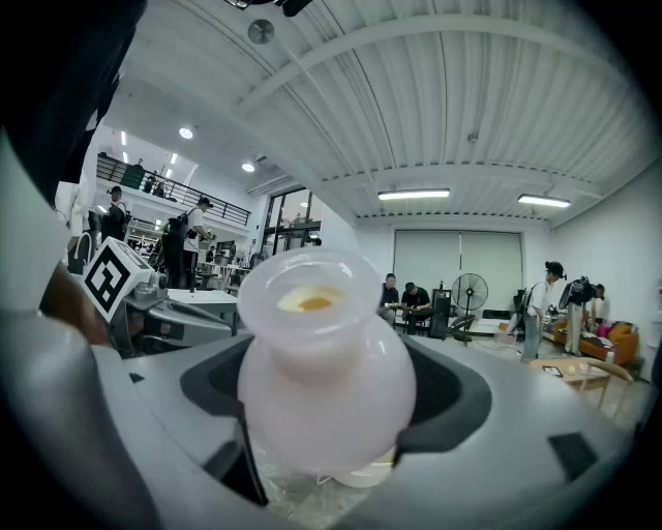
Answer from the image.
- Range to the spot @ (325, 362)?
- Estimated at 5 centimeters.
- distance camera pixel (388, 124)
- About 142 centimeters from the camera.
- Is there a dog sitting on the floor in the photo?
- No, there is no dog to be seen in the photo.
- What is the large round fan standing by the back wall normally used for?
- It is normally used to blow air around and keep people cool.
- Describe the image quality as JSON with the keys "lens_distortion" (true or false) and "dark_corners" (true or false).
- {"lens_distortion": true, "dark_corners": true}
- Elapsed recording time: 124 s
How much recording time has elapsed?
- The elapsed recording time is 124 seconds.
